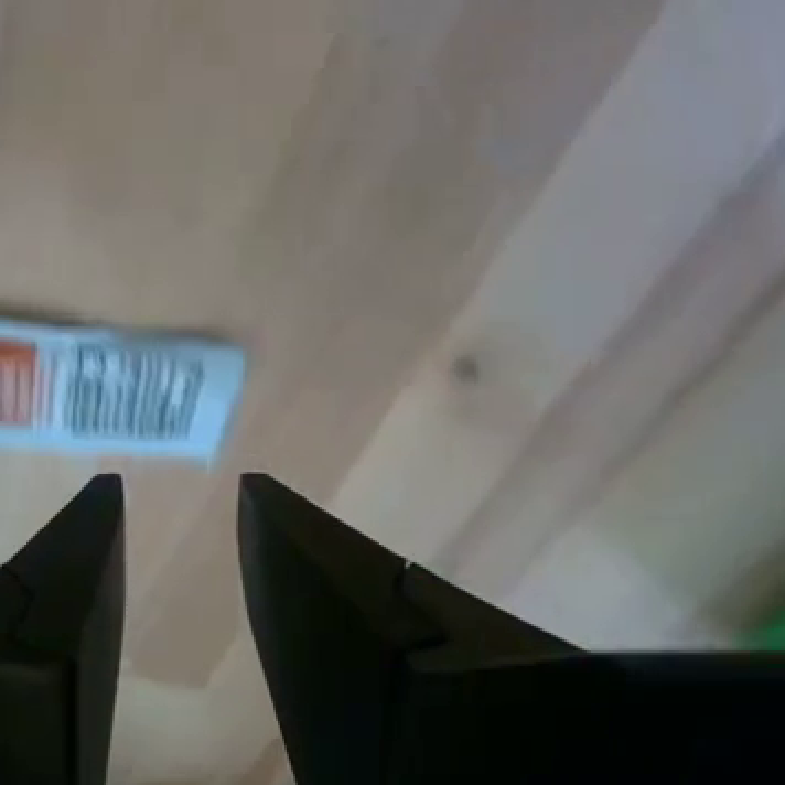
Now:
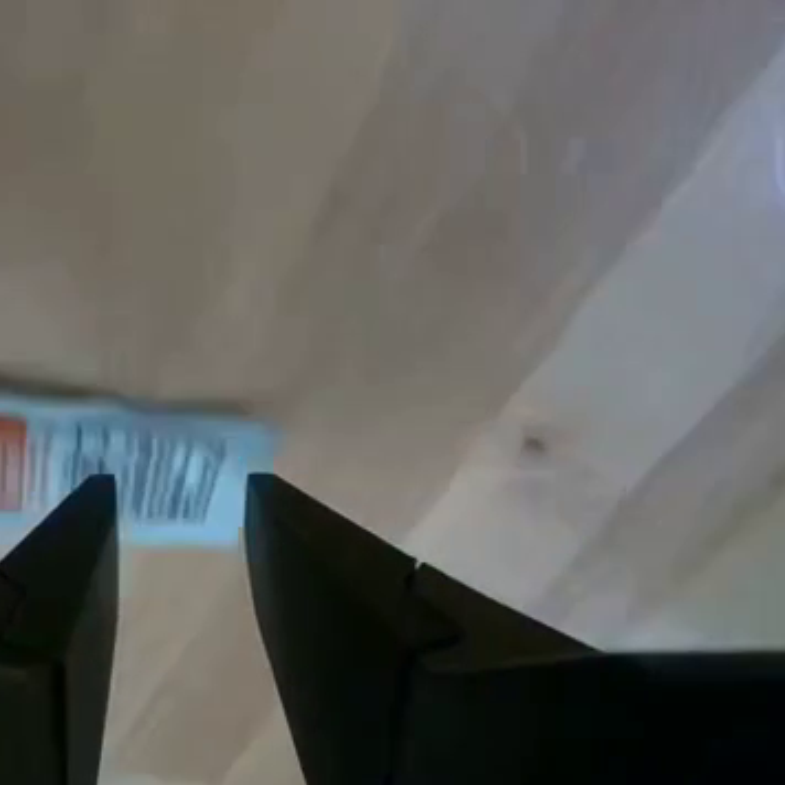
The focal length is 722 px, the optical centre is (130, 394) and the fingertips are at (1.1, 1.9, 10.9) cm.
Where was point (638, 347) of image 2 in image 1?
[552, 281]
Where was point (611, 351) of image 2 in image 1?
[529, 285]
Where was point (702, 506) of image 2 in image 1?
[611, 424]
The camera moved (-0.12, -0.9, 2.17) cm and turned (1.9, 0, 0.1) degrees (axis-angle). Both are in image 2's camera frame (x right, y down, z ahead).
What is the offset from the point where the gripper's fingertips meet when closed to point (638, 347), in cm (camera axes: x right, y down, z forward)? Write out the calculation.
In image 1: (552, 281)
Lens distortion: small
Without the rotation = (552, 281) rotated by (-1.9, 0, -0.1) degrees = (550, 305)
Shift in x = 550 - 638 = -88 px
Pixels from centre = 550 - 130 = 420 px
Depth = (focal length * move right - pixels from centre * move ahead) / shift = (722 * (-0.12) - 420 * 2.17) / (-88) = (-86.64 - 911.4) / (-88) = -998.04 / (-88) = 11.3 cm
Right of the camera ≈ 8.1 cm
Down from the camera ≈ -0.7 cm
From the fingertips = (right, down, depth) - fingertips = (8.1, -0.7, 11.3) - (1.1, 1.9, 10.9) = (7.0, -2.6, 0.4) cm
Would closing now pinch that exact spot? no
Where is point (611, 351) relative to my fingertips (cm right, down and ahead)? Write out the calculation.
In image 1: (529, 285)
Lens distortion: small
Without the rotation = (529, 285) rotated by (-1.9, 0, -0.1) degrees = (527, 309)
Shift in x = 527 - 611 = -84 px
Pixels from centre = 527 - 130 = 397 px
Depth = (focal length * move right - pixels from centre * move ahead) / shift = (722 * (-0.12) - 397 * 2.17) / (-84) = (-86.64 - 861.49) / (-84) = -948.13 / (-84) = 11.3 cm
Right of the camera = (x - centre x) * depth / focal length = (611 - 130) * 11.3 / 722 = 7.5 cm
Down from the camera = (y - centre y) * depth / focal length = (351 - 394) * 11.3 / 722 = -0.7 cm
From the fingertips = (right, down, depth) - fingertips = (7.5, -0.7, 11.3) - (1.1, 1.9, 10.9) = (6.4, -2.6, 0.4) cm
Would closing now pinch that exact spot? no
